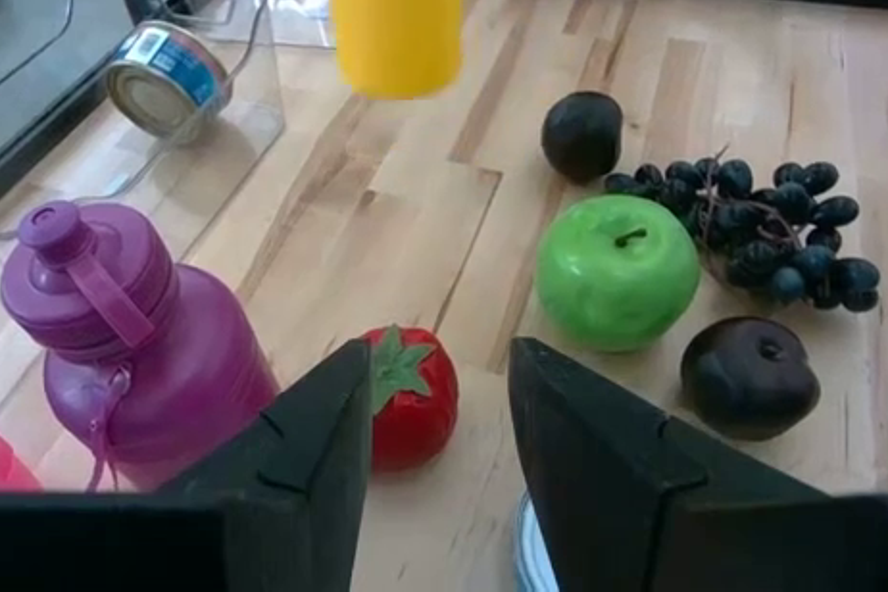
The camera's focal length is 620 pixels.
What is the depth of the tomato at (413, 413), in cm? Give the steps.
Real size ≈ 6.1 cm
Endpoints: (407, 330), (417, 464)
Apparent size = √((417 − 407)² + (464 − 330)²) = 134 px
Distance = focal length × real size ÷ apparent size = 620 × 6.1 ÷ 134 = 28.2 cm
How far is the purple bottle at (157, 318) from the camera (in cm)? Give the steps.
Real size ≈ 6.5 cm
Endpoints: (45, 371), (226, 286)
Apparent size = √((226 − 45)² + (371 − 286)²) = 200 px
Distance = focal length × real size ÷ apparent size = 620 × 6.5 ÷ 200 = 20.1 cm
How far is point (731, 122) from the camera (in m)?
0.454
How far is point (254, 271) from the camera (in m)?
0.407
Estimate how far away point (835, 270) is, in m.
0.323
